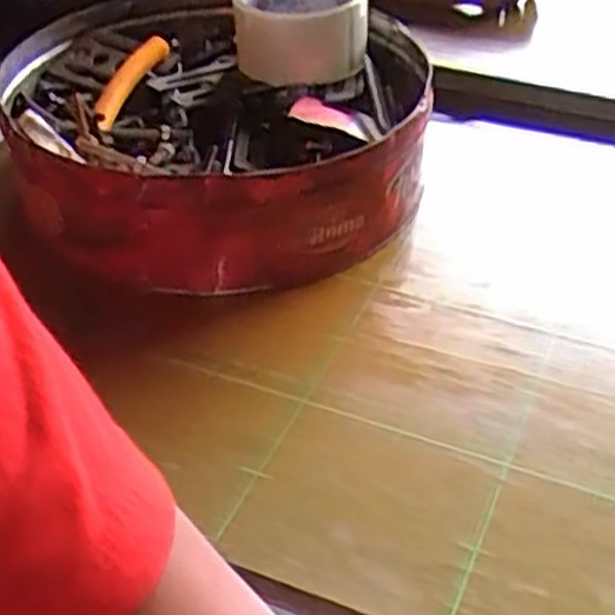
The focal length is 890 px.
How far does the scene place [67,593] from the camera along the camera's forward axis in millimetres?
220

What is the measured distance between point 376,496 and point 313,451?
0.038 metres

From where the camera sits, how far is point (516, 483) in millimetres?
398

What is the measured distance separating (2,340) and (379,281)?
303 mm

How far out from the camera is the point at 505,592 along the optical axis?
35.2 centimetres

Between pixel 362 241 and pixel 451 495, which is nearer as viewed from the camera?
pixel 451 495

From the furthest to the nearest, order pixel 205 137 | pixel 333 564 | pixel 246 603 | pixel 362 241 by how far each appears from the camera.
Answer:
pixel 205 137
pixel 362 241
pixel 333 564
pixel 246 603

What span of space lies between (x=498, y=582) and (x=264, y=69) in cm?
38.1

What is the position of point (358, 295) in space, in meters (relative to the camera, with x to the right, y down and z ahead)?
(0.029, -0.007, 0.499)

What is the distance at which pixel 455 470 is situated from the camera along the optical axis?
1.324 ft

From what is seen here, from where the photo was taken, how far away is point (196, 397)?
437 mm

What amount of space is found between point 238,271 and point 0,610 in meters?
0.313

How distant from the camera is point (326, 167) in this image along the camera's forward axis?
46.4 centimetres

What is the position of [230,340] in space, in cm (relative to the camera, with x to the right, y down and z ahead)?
(-4.1, 1.8, 47.6)

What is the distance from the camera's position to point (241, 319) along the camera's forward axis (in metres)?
0.493

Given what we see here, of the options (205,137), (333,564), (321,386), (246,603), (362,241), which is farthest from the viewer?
(205,137)

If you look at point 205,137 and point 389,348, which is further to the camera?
point 205,137

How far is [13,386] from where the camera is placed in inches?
8.78

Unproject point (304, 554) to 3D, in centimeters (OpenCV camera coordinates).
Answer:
(-0.1, 10.3, 36.8)

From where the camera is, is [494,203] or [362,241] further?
[494,203]

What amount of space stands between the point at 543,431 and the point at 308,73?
29.1cm

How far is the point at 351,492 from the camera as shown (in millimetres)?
394

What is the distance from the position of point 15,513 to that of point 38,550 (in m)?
0.011
